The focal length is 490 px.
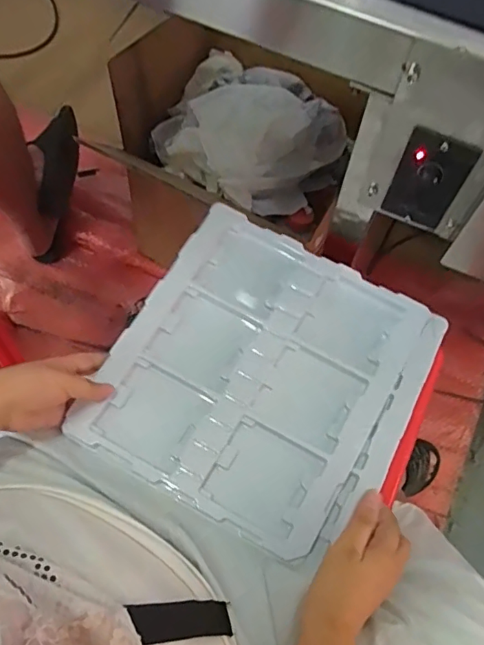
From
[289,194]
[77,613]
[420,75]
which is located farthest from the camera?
[289,194]

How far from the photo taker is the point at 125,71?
87.2cm

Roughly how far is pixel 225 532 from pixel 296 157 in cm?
64.9

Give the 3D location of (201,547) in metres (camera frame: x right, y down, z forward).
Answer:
(-0.040, 0.217, 0.445)

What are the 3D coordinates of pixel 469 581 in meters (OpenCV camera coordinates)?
(0.231, 0.261, 0.459)

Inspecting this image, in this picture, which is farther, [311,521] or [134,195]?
[134,195]

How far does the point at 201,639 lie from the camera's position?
29.1cm

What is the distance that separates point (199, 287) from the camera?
1.884ft

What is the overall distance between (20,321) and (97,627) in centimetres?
104.2

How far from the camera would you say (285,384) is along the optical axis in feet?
1.733

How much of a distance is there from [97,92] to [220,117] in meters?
0.706

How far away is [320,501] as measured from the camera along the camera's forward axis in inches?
18.35

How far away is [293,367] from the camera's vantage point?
0.538 meters

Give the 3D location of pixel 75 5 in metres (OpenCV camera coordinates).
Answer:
(-0.450, -0.832, 1.538)

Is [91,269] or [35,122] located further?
[35,122]

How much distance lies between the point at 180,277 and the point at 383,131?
247 millimetres

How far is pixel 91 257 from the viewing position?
116.7 centimetres

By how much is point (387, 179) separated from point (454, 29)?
0.413 ft

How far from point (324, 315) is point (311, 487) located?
0.633ft

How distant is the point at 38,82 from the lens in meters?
1.438

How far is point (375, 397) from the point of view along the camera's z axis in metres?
0.523

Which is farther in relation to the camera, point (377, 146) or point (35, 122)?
point (35, 122)

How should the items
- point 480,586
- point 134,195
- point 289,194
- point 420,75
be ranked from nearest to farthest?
point 420,75, point 480,586, point 289,194, point 134,195
